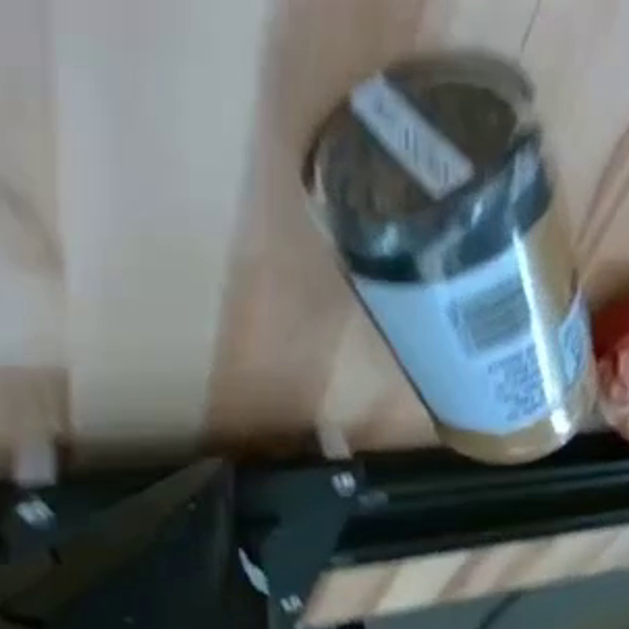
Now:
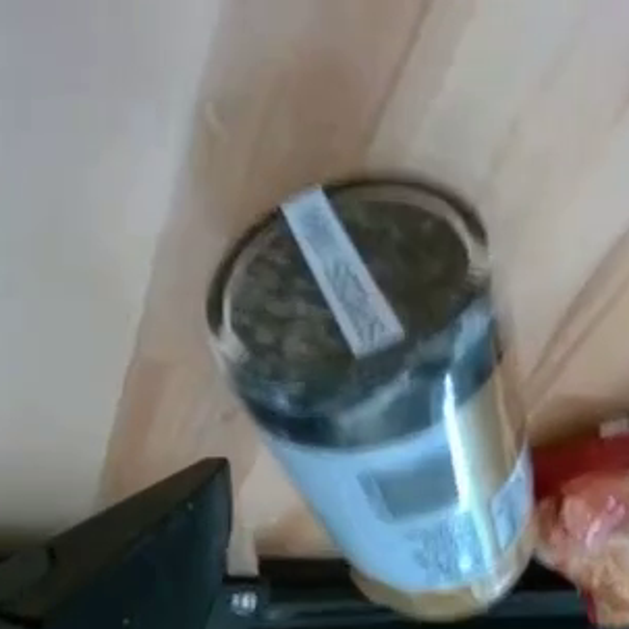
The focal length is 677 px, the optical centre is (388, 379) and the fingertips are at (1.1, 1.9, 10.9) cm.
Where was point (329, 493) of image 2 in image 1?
[421, 331]
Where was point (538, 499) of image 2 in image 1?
[597, 357]
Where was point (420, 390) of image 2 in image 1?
[490, 220]
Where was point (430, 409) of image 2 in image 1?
[501, 235]
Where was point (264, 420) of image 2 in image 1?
[359, 269]
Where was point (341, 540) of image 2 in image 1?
[433, 391]
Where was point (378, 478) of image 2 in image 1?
[463, 307]
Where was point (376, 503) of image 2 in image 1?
[462, 335]
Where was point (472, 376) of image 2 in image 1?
[531, 208]
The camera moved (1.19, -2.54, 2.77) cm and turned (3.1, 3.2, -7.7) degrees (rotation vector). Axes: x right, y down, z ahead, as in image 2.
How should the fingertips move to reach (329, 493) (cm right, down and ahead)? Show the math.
Match in image 1: (421, 331)
Lens distortion: small
With the camera's turn undone = (421, 331) rotated by (-3.1, -3.2, 7.7) degrees = (387, 370)
Parallax in y = 370 − 493 = -123 px
Pixels from centre = 370 − 379 = -9 px
Depth = (focal length × move down − pixels from centre × move ahead) / parallax = (677 × (-2.54) − (-9) × 2.77) / (-123) = (-1719.58 − (-24.93)) / (-123) = -1694.65 / (-123) = 13.8 cm
Right of the camera = (x − centre x) × depth / focal length = (329 − 388) × 13.8 / 677 = -1.2 cm
Down from the camera = (y − centre y) × depth / focal length = (493 − 379) × 13.8 / 677 = 2.3 cm
Offset = (right, down, depth) − fingertips = (-1.2, 2.3, 13.8) − (1.1, 1.9, 10.9) = (-2.3, 0.4, 2.9) cm
Between the fingers? no
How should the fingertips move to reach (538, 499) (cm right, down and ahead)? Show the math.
Match in image 1: (597, 357)
Lens distortion: small
With the camera's turn undone = (597, 357) rotated by (-3.1, -3.2, 7.7) degrees = (555, 419)
Parallax in y = 419 − 499 = -80 px
Pixels from centre = 419 − 379 = 40 px
Depth = (focal length × move down − pixels from centre × move ahead) / parallax = (677 × (-2.54) − 40 × 2.77) / (-80) = (-1719.58 − 110.8) / (-80) = -1830.38 / (-80) = 22.9 cm
Right of the camera = (x − centre x) × depth / focal length = (538 − 388) × 22.9 / 677 = 5.1 cm
Down from the camera = (y − centre y) × depth / focal length = (499 − 379) × 22.9 / 677 = 4.1 cm
Offset = (right, down, depth) − fingertips = (5.1, 4.1, 22.9) − (1.1, 1.9, 10.9) = (4.0, 2.2, 12.0) cm
Between the fingers? no
